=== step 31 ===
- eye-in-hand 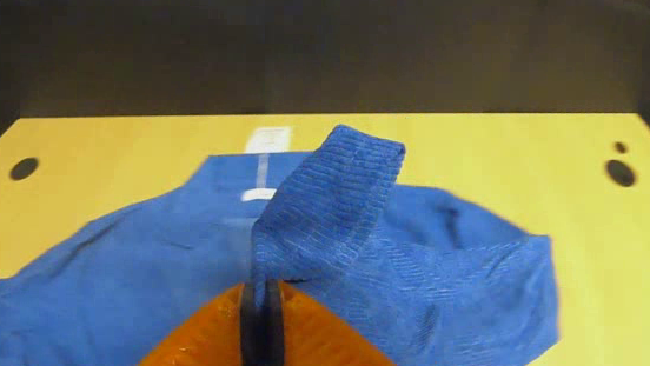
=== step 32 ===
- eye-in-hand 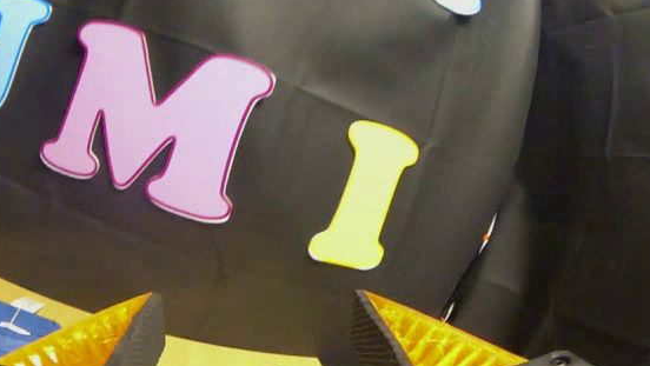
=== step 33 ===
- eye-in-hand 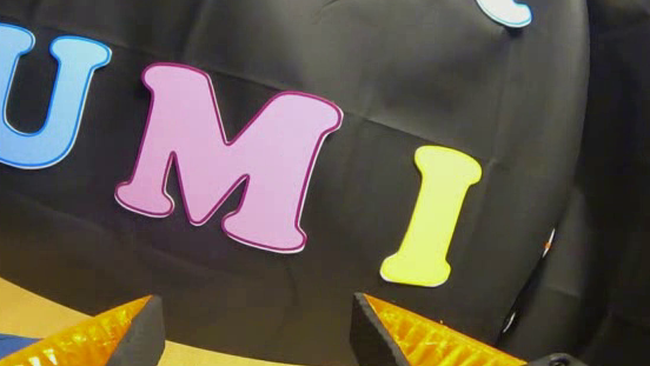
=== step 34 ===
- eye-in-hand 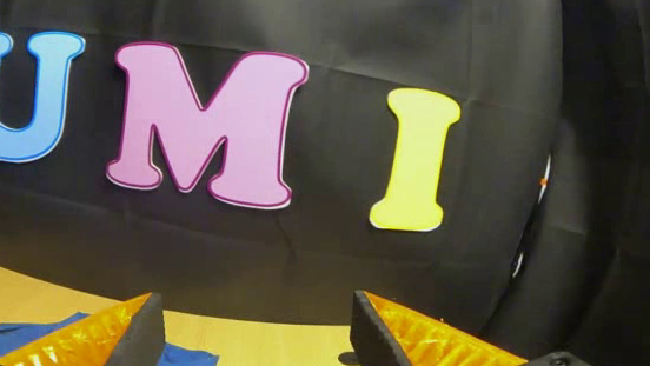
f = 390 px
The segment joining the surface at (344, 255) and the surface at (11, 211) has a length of 28 in.
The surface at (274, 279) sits 29 in from the camera.
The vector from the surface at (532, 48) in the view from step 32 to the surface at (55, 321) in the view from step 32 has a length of 52 in.
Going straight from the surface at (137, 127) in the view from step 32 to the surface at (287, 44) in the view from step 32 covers 12 in.
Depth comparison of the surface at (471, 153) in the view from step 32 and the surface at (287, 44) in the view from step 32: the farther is the surface at (471, 153) in the view from step 32.
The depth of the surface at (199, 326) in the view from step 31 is 4 in.
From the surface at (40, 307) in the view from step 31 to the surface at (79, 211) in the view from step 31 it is 6 in.
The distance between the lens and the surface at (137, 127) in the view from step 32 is 21 in.
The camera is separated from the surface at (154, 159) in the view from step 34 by 24 in.
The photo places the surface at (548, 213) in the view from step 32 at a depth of 30 in.
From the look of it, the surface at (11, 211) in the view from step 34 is 23 in from the camera.
